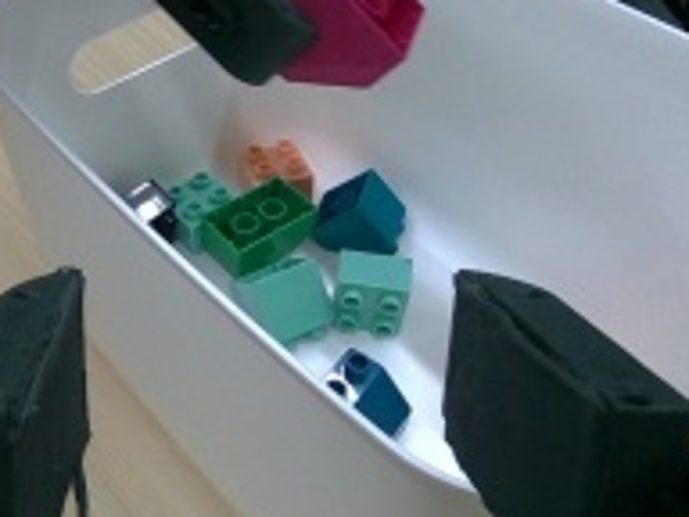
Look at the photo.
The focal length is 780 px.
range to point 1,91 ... 23.5 cm.
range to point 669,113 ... 28.7 cm.
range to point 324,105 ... 40.5 cm.
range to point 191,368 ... 23.3 cm.
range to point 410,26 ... 21.3 cm.
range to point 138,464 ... 30.9 cm.
